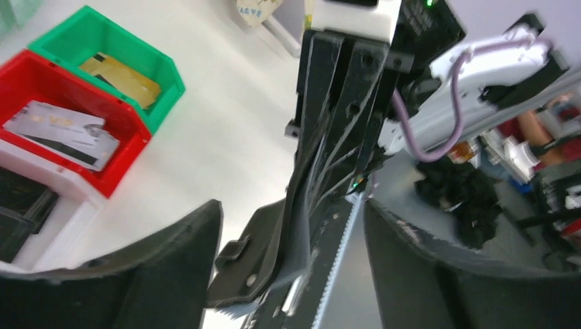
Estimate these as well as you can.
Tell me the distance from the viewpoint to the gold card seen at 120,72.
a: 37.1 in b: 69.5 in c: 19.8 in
c: 19.8 in
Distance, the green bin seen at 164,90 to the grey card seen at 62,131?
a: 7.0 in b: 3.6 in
a: 7.0 in
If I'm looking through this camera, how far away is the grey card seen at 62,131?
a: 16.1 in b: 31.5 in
a: 16.1 in
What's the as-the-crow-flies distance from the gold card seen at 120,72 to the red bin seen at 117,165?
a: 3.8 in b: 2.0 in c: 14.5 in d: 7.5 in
d: 7.5 in
